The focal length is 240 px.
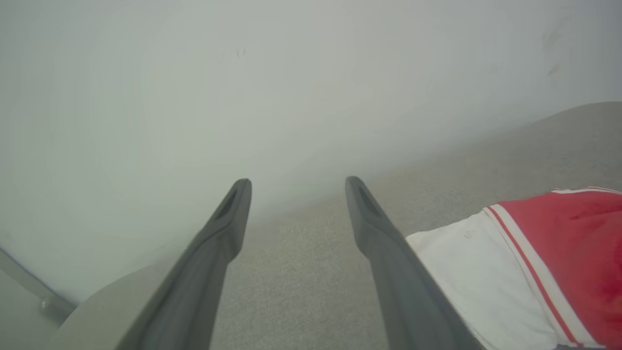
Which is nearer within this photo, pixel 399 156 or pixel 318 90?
pixel 318 90

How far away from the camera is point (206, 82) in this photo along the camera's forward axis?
0.439m

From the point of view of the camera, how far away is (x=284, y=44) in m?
0.438

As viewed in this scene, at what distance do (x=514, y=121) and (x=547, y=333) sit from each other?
64.1 centimetres

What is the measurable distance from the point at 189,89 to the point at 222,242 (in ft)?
1.449

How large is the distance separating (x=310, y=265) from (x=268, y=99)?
0.326 metres

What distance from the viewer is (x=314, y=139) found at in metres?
0.528

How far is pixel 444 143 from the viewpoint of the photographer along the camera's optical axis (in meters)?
0.605

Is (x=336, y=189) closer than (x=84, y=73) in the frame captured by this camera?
No

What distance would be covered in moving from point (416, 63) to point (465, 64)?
127mm

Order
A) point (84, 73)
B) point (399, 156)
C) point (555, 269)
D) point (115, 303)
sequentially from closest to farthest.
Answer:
point (555, 269), point (115, 303), point (84, 73), point (399, 156)

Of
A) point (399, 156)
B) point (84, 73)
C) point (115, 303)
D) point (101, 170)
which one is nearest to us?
point (115, 303)

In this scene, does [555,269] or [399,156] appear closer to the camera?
[555,269]

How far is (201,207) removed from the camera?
0.546m

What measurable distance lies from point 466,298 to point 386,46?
451 mm

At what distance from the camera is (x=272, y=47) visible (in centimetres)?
43.7

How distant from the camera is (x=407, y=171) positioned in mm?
419

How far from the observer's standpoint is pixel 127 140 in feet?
1.485

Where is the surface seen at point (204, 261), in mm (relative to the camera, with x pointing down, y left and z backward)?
(27, 30, -69)

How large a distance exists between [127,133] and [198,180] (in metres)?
0.157

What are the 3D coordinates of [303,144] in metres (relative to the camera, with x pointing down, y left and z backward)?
(-0.052, 0.011, -0.528)

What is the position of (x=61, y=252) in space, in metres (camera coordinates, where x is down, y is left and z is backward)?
(0.198, 0.576, -0.526)

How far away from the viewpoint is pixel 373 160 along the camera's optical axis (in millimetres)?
582
